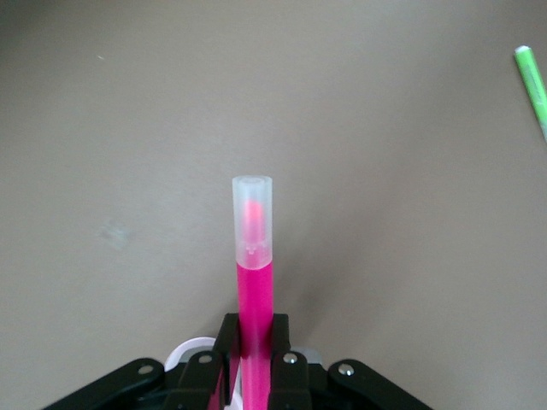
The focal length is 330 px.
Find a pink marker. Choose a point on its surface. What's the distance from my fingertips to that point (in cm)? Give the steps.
Where the fingertips would meet: at (255, 333), depth ≈ 16.4 cm
Pink marker: at (251, 190), depth ≈ 12.9 cm
Ahead = object depth − fingertip depth = 12.9 − 16.4 = -3.5 cm
Right of the fingertips ≈ 0.1 cm
Down from the fingertips ≈ -6.9 cm
Distance = √(ahead² + right² + down²) = √((-3.5)² + 0.1² + (-6.9)²) = 7.7 cm
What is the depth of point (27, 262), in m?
0.336
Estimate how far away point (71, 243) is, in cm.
34.2
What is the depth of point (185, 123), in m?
0.365
